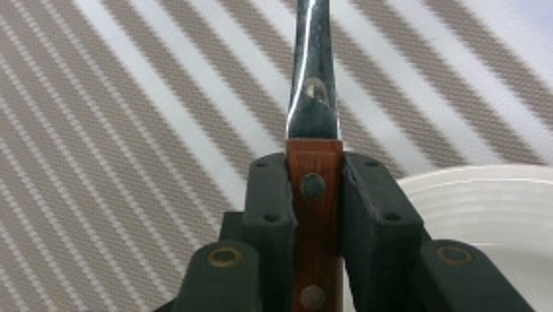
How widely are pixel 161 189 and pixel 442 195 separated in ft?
0.410

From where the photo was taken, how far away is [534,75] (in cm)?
18.0

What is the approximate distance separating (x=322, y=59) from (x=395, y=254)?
4.6 centimetres

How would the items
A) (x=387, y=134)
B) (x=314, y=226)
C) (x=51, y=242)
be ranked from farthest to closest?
(x=51, y=242)
(x=387, y=134)
(x=314, y=226)

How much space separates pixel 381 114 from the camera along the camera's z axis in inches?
7.44

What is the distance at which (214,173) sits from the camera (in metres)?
0.199

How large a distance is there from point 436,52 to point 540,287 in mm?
104

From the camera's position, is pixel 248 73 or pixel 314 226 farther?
pixel 248 73

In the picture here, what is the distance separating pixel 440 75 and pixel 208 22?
11.2cm

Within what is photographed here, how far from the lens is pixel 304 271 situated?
9.2 centimetres

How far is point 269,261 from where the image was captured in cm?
7.2

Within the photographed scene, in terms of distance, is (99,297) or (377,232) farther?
(99,297)

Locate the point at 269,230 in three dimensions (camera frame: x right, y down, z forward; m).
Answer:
(-0.001, 0.012, 0.071)

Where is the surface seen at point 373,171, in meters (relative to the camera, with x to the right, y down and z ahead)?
(0.020, 0.003, 0.088)

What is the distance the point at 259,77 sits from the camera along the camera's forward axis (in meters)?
0.201

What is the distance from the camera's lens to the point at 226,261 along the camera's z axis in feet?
0.221

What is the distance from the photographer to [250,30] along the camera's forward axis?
8.07 inches

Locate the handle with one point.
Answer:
(314, 218)
